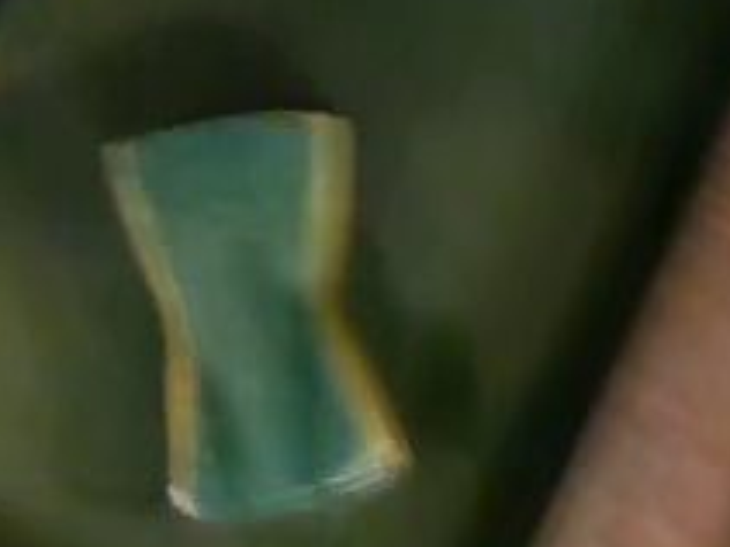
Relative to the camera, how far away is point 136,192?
10.60 inches

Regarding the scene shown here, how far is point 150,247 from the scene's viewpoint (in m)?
0.270

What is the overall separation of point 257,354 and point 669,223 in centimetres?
11.4

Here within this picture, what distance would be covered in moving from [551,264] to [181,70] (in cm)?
10.9

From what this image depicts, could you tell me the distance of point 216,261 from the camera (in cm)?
26.6

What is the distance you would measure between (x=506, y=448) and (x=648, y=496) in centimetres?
4.0

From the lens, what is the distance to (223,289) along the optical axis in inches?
10.47

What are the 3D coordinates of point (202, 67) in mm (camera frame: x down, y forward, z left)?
(-54, 292, 43)

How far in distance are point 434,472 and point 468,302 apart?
45 mm

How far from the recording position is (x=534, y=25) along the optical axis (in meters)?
0.294

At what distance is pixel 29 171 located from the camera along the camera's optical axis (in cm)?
29.0

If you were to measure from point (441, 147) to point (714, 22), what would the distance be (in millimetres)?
81

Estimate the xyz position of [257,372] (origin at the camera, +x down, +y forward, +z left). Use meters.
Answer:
(0.023, 0.266, 0.025)

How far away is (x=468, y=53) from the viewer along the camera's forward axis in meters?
0.294

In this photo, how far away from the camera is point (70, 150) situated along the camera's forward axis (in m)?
0.291

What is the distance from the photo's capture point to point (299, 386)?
0.873ft

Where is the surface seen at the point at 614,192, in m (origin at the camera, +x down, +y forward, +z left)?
(-0.022, 0.295, -0.066)

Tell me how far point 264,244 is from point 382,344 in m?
0.048
